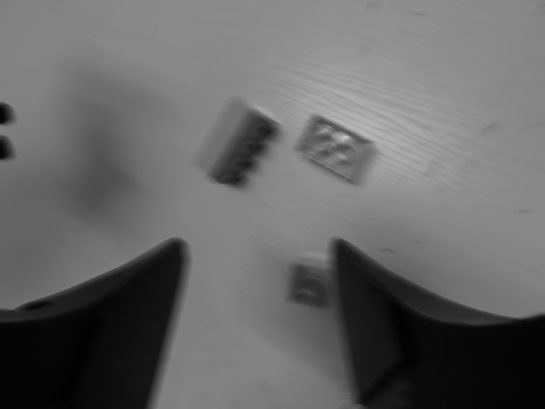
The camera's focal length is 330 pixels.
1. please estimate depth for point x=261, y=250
about 28.8 cm
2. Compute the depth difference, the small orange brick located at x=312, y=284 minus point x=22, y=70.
about -12.5 cm
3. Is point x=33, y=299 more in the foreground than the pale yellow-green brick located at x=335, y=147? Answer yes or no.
no
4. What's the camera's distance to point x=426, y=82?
about 23.8 cm
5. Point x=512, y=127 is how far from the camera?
about 22.1 cm
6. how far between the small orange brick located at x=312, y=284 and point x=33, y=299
about 34.8 cm
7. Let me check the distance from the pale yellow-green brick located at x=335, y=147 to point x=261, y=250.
about 10.8 cm
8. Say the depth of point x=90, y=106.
about 34.7 cm
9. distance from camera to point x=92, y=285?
about 9.1 cm
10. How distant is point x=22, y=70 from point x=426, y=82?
about 42.8 cm
